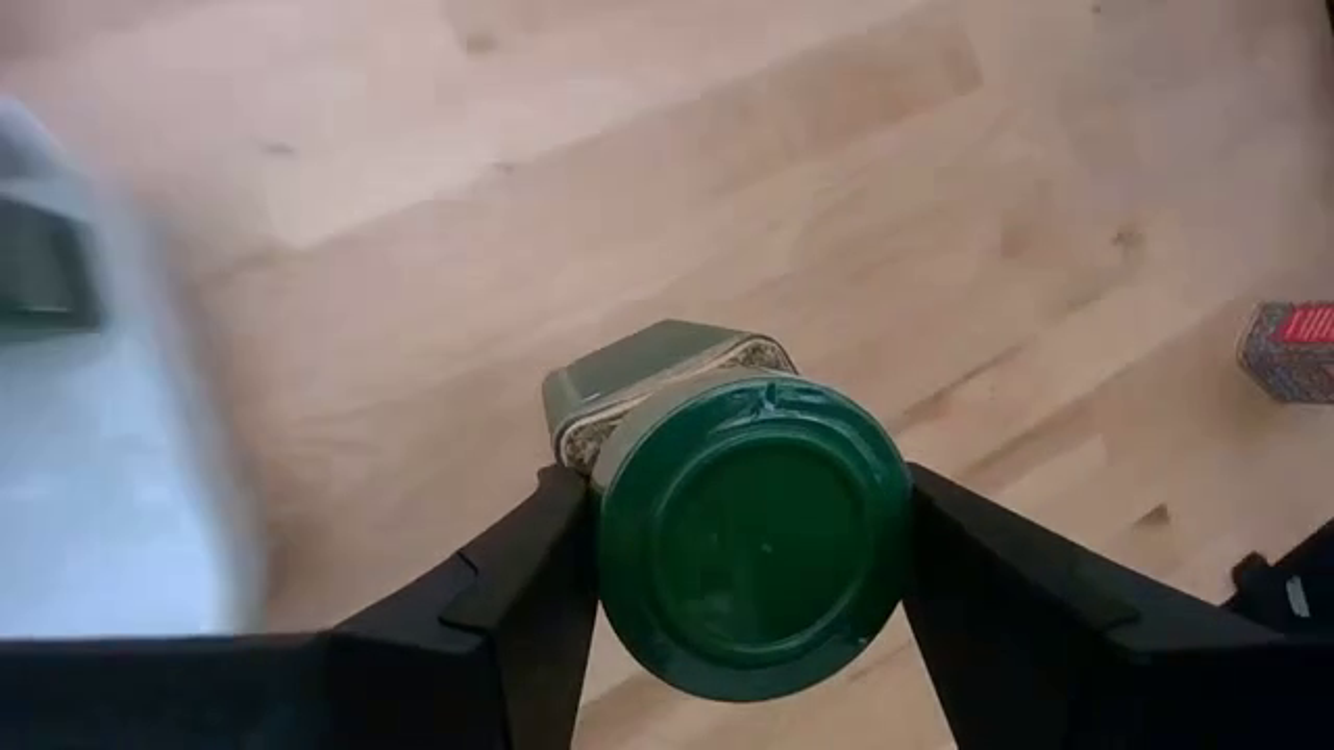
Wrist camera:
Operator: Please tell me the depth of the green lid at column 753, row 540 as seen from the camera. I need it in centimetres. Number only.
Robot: 8.9
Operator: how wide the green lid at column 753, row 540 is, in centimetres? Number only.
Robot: 4.2
